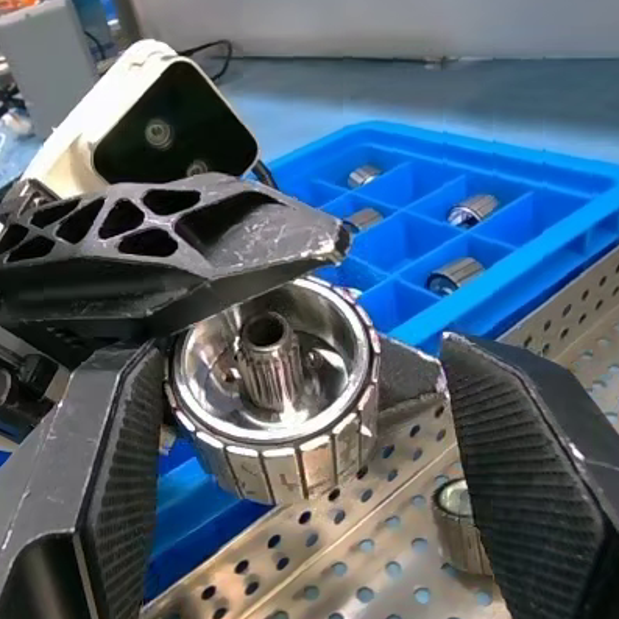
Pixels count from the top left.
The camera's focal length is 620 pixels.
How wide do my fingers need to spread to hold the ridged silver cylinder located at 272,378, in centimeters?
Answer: 1.0 cm.
